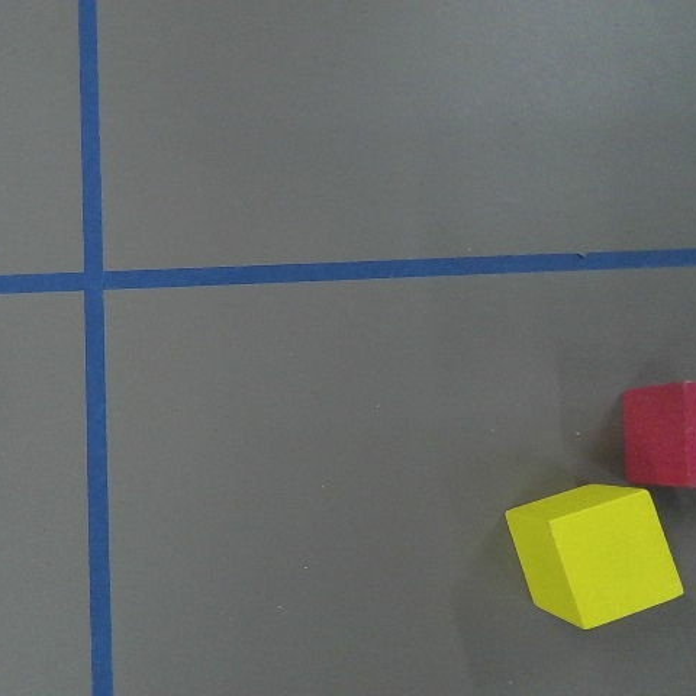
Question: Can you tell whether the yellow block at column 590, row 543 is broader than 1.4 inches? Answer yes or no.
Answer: Yes

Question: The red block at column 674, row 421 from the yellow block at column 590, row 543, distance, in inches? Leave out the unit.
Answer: 2.9

